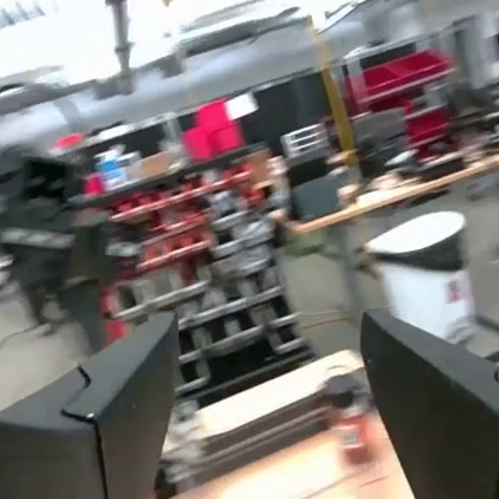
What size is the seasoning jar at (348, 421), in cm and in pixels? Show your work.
True size: about 11.5 cm
Edge pixels: (343, 375), (354, 463)
Size in pixels = sqrt((354 - 343)^2 + (463 - 375)^2) = 89 px
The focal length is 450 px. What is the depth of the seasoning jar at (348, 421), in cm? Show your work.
Depth = focal length * true size / size in pixels = 450 * 11.5 / 89 = 58.1 cm
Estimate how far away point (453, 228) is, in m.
2.139
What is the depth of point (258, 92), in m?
4.867
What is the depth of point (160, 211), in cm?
226.1
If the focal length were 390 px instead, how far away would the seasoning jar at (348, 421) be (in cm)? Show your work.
Depth = focal length * true size / size in pixels = 390 * 11.5 / 89 = 50.4 cm
